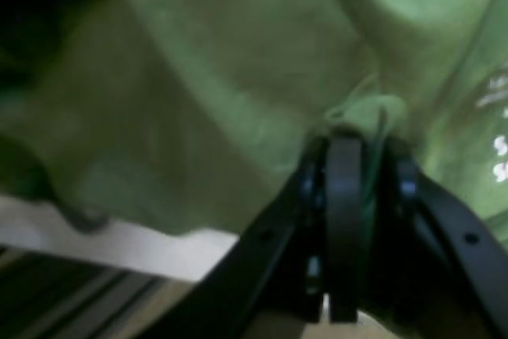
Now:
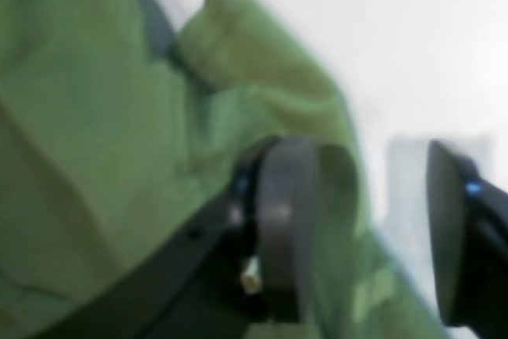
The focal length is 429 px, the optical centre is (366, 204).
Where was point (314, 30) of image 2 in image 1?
out of view
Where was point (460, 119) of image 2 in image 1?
out of view
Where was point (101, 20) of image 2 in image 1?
out of view
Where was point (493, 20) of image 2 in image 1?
out of view
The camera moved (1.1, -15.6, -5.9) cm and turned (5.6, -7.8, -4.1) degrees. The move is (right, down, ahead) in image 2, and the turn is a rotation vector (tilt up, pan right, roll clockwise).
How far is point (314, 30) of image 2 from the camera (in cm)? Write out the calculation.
Same point in image 1: out of view, so can't triangulate
Depth ≈ 15.1 cm
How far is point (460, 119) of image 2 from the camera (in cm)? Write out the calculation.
Same point in image 1: out of view, so can't triangulate
Depth ≈ 14.9 cm
